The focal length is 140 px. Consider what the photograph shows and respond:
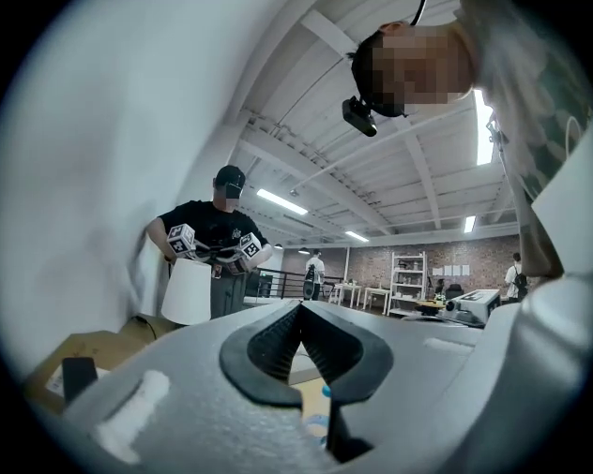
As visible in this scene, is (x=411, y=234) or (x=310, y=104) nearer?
(x=310, y=104)

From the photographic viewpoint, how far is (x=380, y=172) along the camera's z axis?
2192 millimetres

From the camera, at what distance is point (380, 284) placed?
14.991ft

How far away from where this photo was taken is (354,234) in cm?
438.5

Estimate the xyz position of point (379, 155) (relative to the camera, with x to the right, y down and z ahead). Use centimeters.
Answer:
(129.4, -126.1, 183.7)

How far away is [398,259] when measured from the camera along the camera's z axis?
4217 mm

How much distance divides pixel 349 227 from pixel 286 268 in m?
2.980

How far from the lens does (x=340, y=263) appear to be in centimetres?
511.7

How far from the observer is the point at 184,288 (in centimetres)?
31.1

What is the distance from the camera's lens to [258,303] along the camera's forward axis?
10.138 feet

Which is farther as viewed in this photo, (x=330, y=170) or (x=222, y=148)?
(x=330, y=170)

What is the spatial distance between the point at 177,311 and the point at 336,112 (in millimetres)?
2167

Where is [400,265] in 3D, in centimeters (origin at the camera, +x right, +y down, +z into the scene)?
(336.8, 94.5, 397.7)

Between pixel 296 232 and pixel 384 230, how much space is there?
2906mm

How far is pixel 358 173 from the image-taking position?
2.380 metres

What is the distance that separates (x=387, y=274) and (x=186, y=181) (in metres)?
5.763

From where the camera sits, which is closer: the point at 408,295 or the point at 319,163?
the point at 319,163

